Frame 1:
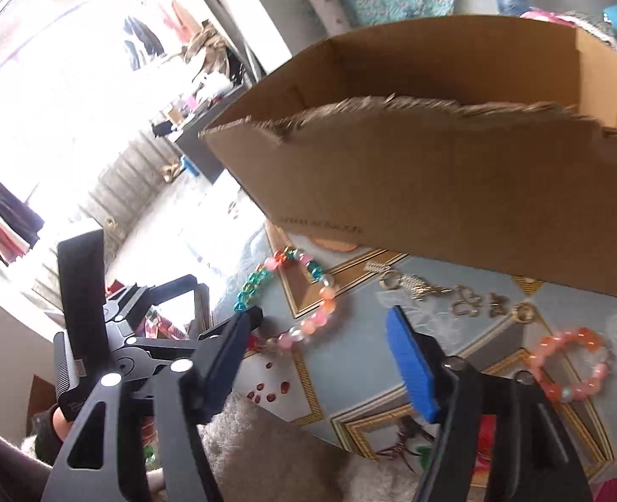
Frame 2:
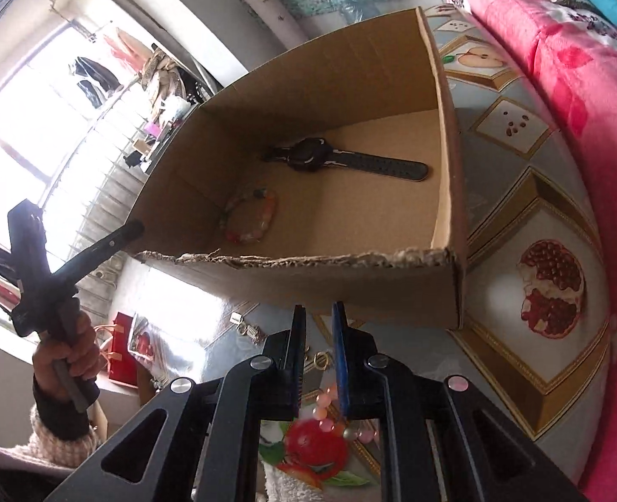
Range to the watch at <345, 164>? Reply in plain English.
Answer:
23.4 cm or so.
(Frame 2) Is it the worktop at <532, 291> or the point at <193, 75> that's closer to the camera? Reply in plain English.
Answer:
The worktop at <532, 291> is nearer the lens.
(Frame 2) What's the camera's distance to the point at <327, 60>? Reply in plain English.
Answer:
It's about 19.6 cm away.
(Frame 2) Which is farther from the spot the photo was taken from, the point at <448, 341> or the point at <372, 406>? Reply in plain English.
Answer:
The point at <448, 341> lies farther out.
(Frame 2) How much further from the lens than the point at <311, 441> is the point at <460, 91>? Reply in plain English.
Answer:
Roughly 5.3 cm.
